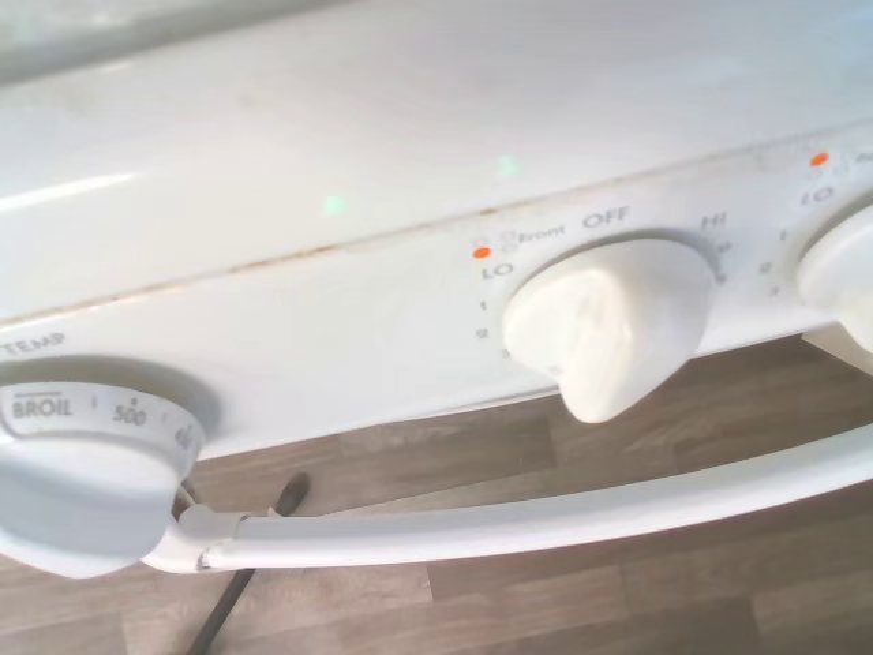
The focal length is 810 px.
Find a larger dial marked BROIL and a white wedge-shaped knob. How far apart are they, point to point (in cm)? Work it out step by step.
Larger dial marked BROIL: pixel (85, 471), depth ≈ 18.0 cm
White wedge-shaped knob: pixel (611, 329), depth ≈ 17.3 cm
Difference across the image ≈ 11.8 cm
Depth difference = 18.0 - 17.3 = 0.7 cm
Straight-line distance = √(difference across the image² + depth difference²) = √(11.8² + 0.7²) = 11.8 cm
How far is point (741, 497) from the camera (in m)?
0.277
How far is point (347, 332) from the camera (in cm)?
18.8
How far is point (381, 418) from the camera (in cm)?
23.3
